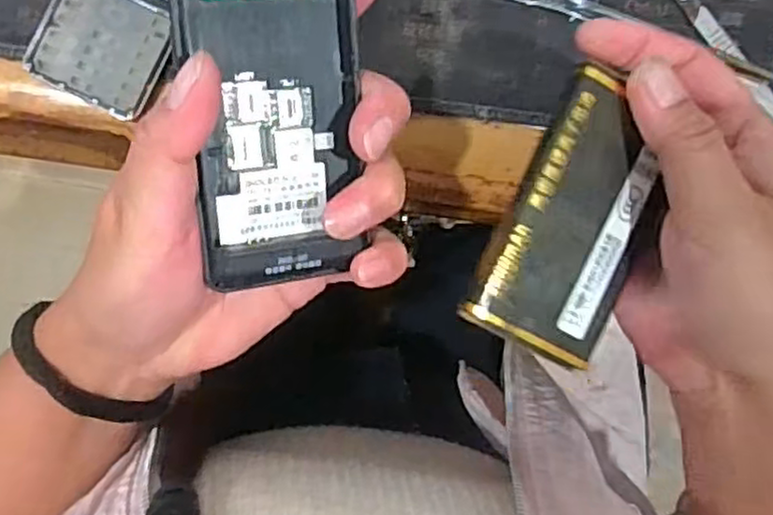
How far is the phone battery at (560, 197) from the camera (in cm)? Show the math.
Endpoints: (623, 80), (493, 333)
Actual size: about 9.9 cm
Size in the image = sqrt((623 - 493)^2 + (333 - 80)^2) = 284 px
Focal length: about 710 px
Depth = focal length * actual size / size in the image = 710 * 9.9 / 284 = 24.8 cm
